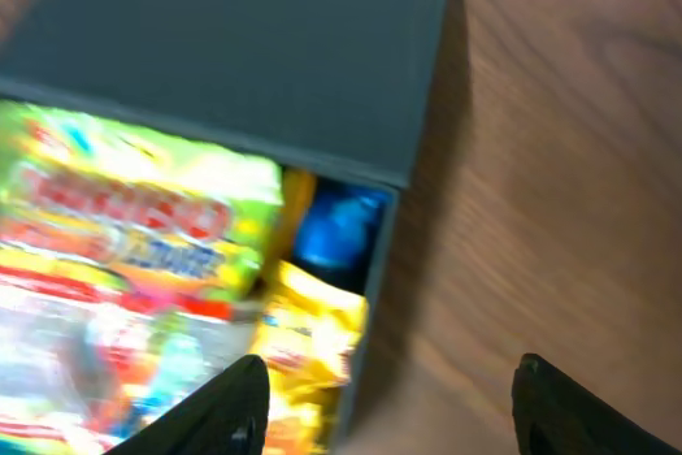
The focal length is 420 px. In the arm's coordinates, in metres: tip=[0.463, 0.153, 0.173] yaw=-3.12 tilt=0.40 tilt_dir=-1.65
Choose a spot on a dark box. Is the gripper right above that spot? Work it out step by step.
Dark box: pixel (342, 51)
Spot straight below the gripper: (375, 277)
Gap right in the picture ≈ -0.018 m
Gap up in the picture ≈ 0.129 m
Picture right, in the arm's axes = (cos(yaw), sin(yaw)) = (cos(-3.12), sin(-3.12)) = (-1.000, -0.022)
Picture up, in the arm's axes = (-sin(yaw), cos(yaw)) = (0.022, -1.000)
Move = gap right × picture right + gap up × picture up = -0.018 × (-1.000, -0.022) + 0.129 × (0.022, -1.000) = (0.021, -0.129) m
Goal = tip + move = (0.463, 0.153) + (0.021, -0.129) = (0.484, 0.024) m
Length of the move = √(0.021² + (-0.129)²) = 0.131 m
Lined up (within 0.02 m)? 0.131 ≥ 0.02, so no
